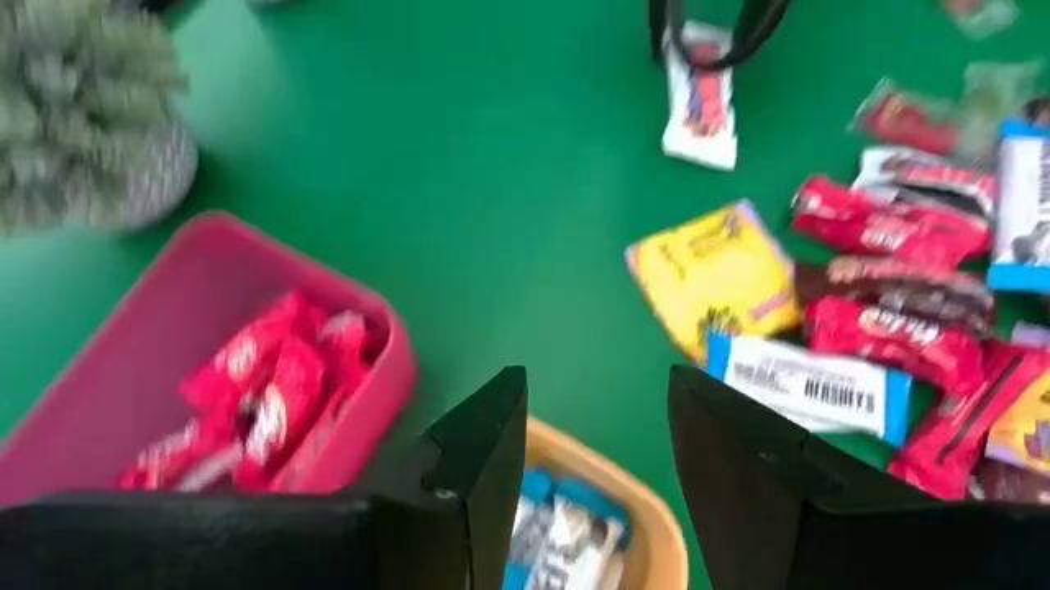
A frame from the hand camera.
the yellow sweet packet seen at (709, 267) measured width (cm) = 7.6
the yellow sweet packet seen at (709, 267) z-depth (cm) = 28.3
